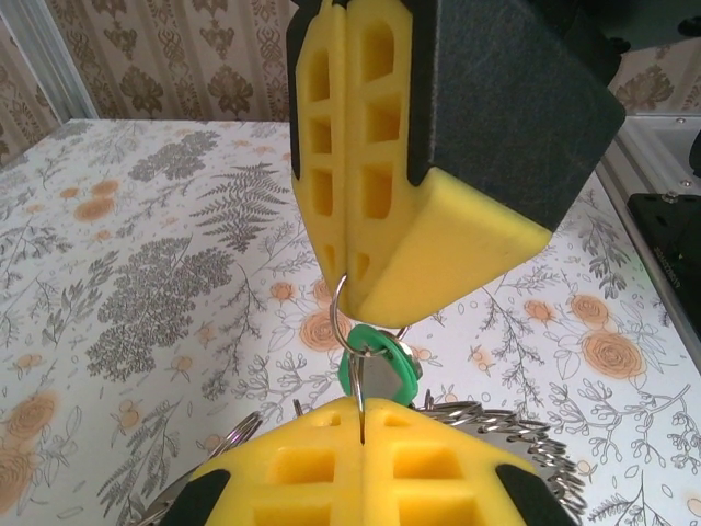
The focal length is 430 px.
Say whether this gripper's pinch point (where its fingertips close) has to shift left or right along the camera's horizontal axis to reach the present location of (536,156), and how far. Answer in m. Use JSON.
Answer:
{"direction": "right", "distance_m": 0.030}

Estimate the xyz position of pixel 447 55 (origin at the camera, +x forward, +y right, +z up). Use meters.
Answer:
(0.061, 0.013, 0.030)

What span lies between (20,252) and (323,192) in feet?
1.432

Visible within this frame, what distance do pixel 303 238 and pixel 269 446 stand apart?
0.336m

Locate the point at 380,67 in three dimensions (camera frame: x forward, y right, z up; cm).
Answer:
(7.8, 0.5, 3.6)

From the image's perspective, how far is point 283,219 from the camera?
42.4 cm

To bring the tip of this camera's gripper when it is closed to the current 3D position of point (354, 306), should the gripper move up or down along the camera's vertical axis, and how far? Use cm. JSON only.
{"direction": "up", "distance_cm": 2.6}

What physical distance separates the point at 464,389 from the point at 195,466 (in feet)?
0.569

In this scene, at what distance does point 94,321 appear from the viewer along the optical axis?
0.337 m

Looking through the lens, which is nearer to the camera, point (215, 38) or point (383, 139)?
point (383, 139)

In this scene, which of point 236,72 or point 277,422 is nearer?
point 277,422

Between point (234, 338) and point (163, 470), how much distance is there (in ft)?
0.324

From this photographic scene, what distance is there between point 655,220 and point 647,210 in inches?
0.59

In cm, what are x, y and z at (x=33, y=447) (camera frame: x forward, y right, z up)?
(26.3, -20.0, -11.4)

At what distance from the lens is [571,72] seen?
0.248 ft

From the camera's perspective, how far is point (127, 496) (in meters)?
0.240

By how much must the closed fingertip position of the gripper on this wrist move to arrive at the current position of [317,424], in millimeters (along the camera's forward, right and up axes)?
(-15, -9, 5)

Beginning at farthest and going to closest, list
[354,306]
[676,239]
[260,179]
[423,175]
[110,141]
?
1. [110,141]
2. [260,179]
3. [676,239]
4. [354,306]
5. [423,175]

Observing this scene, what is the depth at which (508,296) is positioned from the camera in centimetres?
33.8

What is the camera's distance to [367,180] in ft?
0.267

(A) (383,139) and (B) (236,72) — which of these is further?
(B) (236,72)

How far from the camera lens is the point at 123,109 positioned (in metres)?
0.668

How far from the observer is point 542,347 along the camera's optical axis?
0.986ft

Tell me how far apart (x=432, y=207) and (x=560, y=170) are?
0.031m

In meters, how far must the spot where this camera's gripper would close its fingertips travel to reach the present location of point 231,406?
0.211

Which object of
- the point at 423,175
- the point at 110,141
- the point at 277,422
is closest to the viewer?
the point at 423,175

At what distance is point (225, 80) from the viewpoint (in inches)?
24.11
